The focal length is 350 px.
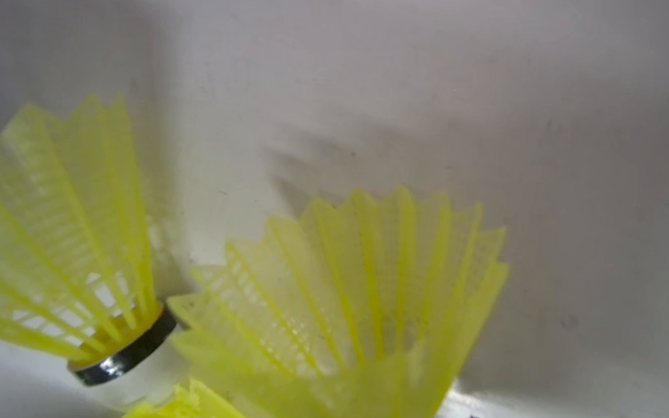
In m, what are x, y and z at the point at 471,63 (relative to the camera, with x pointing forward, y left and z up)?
(0.083, -0.034, 0.033)

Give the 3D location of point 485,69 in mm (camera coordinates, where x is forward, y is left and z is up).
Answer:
(82, -37, 32)

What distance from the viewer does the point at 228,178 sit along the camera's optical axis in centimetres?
10.5

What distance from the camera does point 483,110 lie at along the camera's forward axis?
8.4 centimetres

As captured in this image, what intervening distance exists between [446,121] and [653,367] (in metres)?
0.087

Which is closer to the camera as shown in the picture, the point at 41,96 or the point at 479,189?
the point at 479,189

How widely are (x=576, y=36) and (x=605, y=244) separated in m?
0.048

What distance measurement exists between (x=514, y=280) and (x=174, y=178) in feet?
0.333

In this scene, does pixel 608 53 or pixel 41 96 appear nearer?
pixel 608 53

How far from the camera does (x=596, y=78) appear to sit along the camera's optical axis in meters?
0.076

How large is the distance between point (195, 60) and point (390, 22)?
0.052 m

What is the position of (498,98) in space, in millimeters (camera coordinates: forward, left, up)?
(82, -41, 25)

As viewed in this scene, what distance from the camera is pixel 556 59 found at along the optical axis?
78mm

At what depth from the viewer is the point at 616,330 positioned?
8.3 centimetres

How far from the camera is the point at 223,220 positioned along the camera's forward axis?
0.109m

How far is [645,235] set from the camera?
77 millimetres

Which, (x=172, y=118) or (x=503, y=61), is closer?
(x=503, y=61)

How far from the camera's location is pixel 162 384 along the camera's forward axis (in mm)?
105

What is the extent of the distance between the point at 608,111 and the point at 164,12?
0.115 meters

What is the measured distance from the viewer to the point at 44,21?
11.4cm
